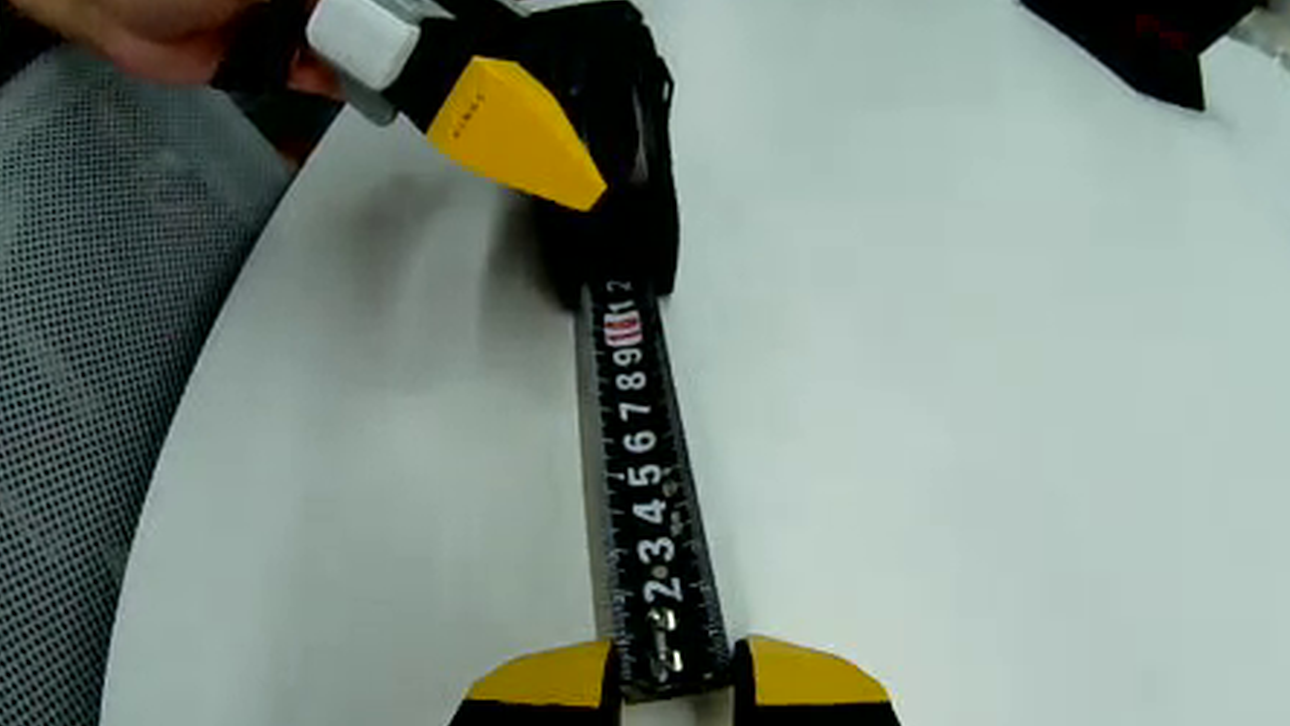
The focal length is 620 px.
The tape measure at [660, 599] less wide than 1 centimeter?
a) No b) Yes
a) No
